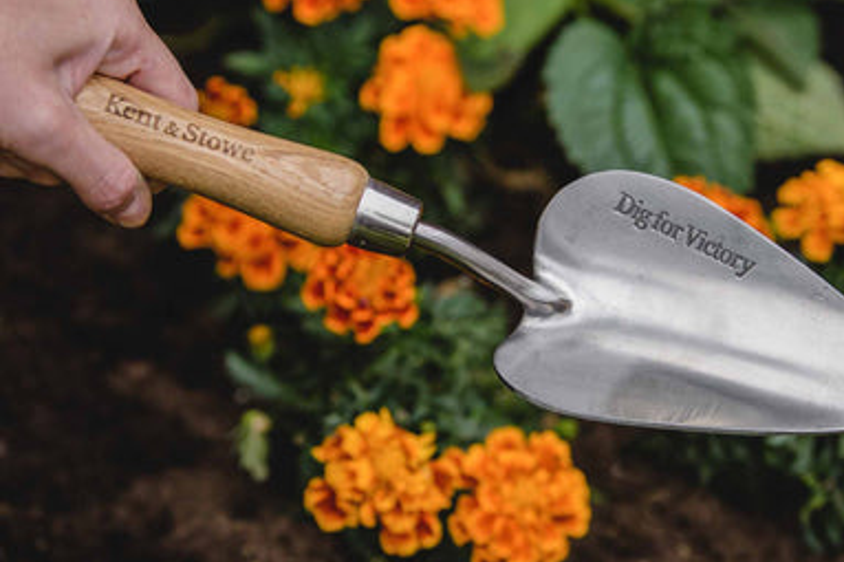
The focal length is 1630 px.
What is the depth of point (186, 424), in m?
0.66
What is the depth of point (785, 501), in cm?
63.8
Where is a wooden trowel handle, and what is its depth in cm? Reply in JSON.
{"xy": [230, 161], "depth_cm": 50.1}
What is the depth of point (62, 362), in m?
0.67
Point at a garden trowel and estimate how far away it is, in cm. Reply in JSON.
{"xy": [593, 283], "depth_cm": 54.6}
